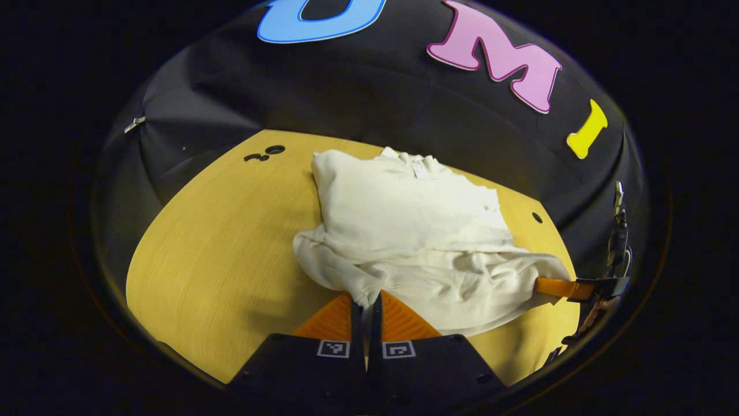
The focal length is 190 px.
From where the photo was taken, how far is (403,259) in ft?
0.76

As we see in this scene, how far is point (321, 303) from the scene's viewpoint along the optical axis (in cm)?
18.9

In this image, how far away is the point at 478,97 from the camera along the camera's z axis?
28.4 centimetres

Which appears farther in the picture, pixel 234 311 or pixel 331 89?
pixel 331 89

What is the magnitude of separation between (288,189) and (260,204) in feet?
0.21

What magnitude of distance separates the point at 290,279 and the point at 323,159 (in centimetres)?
21.2

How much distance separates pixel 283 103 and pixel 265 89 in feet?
0.25

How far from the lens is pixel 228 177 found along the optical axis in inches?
12.58

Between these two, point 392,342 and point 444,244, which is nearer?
point 392,342

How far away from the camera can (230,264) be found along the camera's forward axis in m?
0.19

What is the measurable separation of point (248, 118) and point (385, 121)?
1.377 feet

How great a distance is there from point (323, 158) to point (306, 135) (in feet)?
0.86

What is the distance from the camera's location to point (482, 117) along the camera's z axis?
0.33m

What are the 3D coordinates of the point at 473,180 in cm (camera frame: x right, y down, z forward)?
(30.6, -10.7, 47.6)

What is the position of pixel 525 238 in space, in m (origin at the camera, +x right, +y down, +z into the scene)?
(0.416, 0.078, 0.359)

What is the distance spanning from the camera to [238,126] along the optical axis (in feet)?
1.38

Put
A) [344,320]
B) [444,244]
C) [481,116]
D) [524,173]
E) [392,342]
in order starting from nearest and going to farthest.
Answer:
[392,342]
[344,320]
[444,244]
[481,116]
[524,173]

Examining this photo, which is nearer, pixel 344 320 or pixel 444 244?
pixel 344 320

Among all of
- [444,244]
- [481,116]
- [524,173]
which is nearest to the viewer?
[444,244]

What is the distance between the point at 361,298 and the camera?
4.78 inches

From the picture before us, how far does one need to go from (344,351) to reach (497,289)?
24.0 cm

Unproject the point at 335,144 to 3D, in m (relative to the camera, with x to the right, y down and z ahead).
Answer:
(-0.090, -0.208, 0.457)

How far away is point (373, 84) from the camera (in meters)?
0.31
